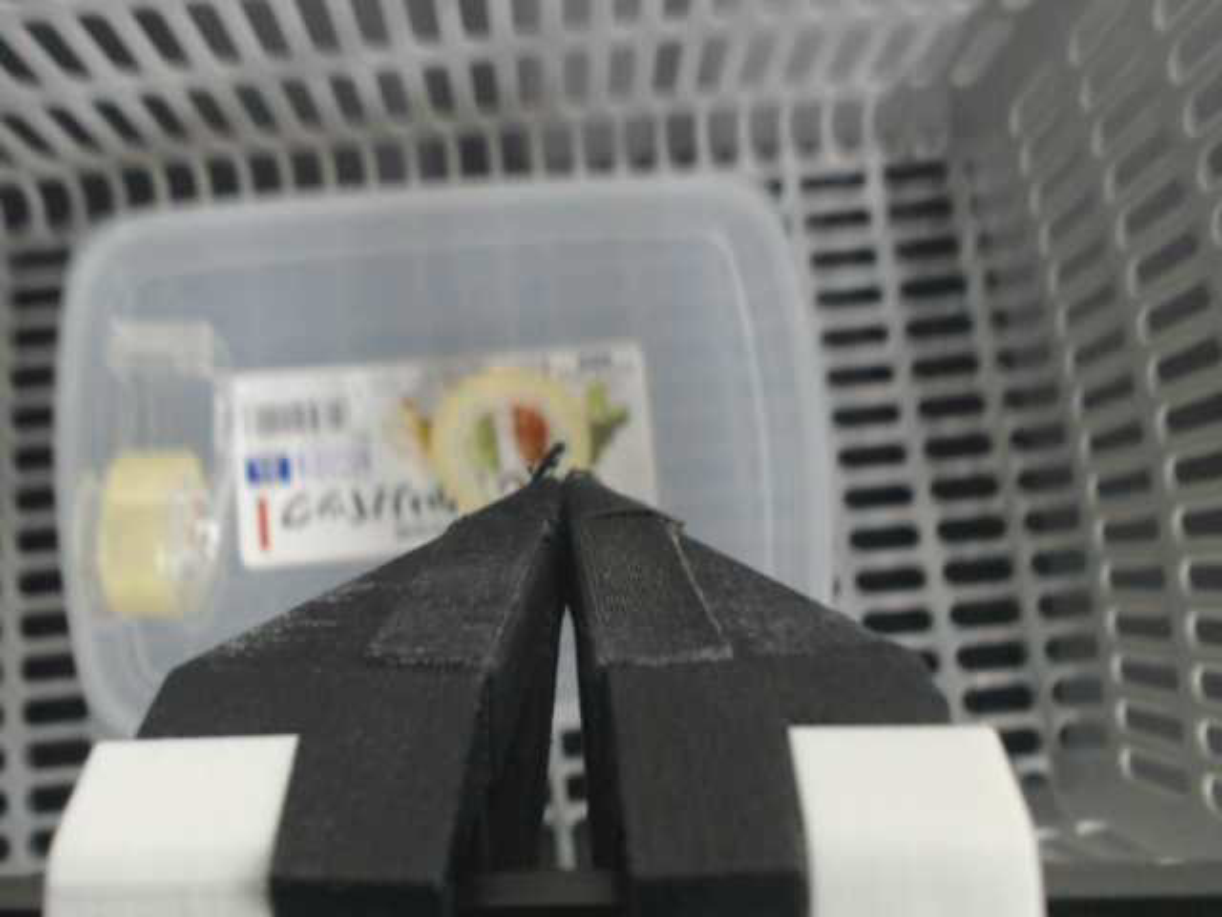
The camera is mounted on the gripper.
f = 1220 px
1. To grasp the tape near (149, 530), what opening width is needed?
3.1 cm
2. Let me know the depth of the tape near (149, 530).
29.6 cm
